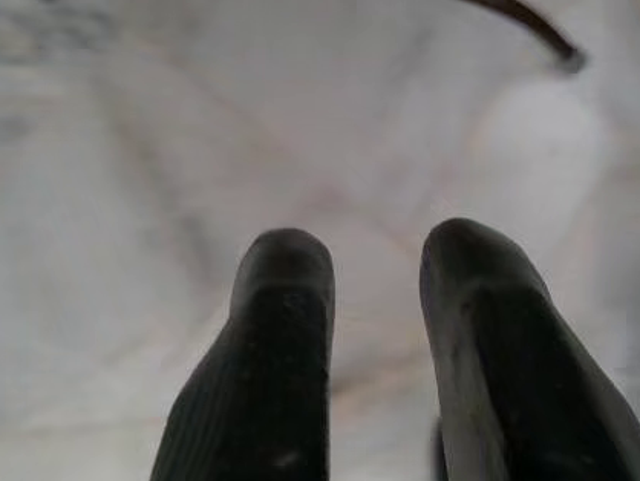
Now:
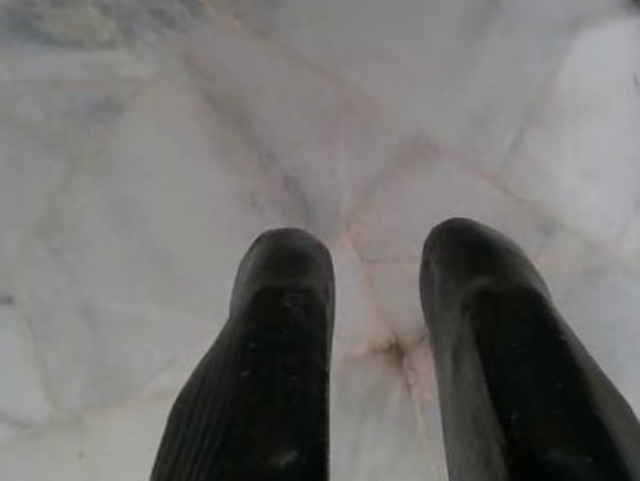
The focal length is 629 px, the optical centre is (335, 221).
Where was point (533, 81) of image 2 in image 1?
[450, 139]
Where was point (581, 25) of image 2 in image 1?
[505, 84]
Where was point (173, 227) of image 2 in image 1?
[68, 260]
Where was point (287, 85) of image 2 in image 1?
[199, 120]
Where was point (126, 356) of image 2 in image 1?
[6, 390]
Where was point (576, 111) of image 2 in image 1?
[490, 174]
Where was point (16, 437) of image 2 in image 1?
out of view
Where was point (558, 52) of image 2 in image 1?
[478, 111]
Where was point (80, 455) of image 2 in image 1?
out of view
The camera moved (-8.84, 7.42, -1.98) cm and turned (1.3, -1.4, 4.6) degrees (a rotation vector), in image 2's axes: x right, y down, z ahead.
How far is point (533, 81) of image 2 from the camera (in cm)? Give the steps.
In image 1: (450, 139)
Lens distortion: small
Without the rotation = (450, 139) rotated by (-1.3, 1.4, -4.6) degrees = (459, 144)
Parallax in x = 459 - 533 = -74 px
Pixels from centre = 459 - 335 = 124 px
Depth = (focal length * move right - pixels from centre * move ahead) / parallax = (629 * (-8.84) - 124 * (-1.98)) / (-74) = (-5560.36 - (-245.52)) / (-74) = -5314.84 / (-74) = 71.8 cm
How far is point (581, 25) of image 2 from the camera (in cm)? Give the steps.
In image 1: (505, 84)
Lens distortion: small
Without the rotation = (505, 84) rotated by (-1.3, 1.4, -4.6) degrees = (510, 84)
Parallax in x = 510 - 581 = -71 px
Pixels from centre = 510 - 335 = 175 px
Depth = (focal length * move right - pixels from centre * move ahead) / parallax = (629 * (-8.84) - 175 * (-1.98)) / (-71) = (-5560.36 - (-346.5)) / (-71) = -5213.86 / (-71) = 73.4 cm
